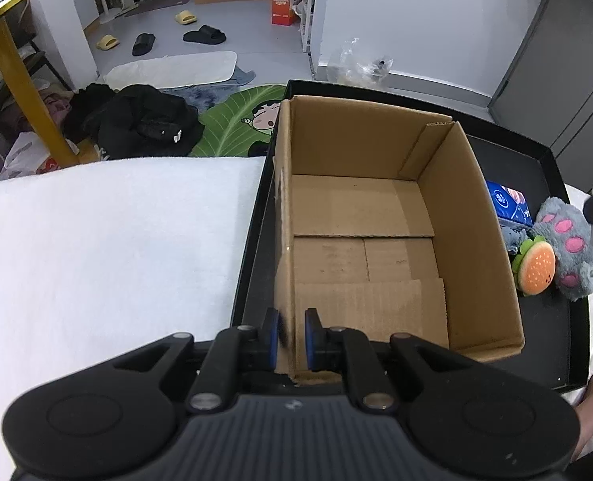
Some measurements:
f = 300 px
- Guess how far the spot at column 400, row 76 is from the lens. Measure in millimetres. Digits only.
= 1023
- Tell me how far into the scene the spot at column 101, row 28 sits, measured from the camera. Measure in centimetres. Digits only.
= 140.3
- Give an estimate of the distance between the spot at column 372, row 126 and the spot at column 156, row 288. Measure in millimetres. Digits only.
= 221
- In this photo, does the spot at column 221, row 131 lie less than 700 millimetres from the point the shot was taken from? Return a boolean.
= False
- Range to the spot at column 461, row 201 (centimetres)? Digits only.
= 20.5
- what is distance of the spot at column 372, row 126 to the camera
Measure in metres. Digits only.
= 0.215
